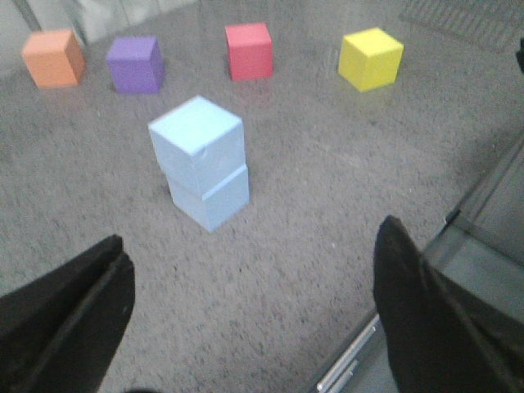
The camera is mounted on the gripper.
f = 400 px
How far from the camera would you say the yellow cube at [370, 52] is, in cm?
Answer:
54.2 cm.
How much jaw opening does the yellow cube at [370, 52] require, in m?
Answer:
0.084 m.
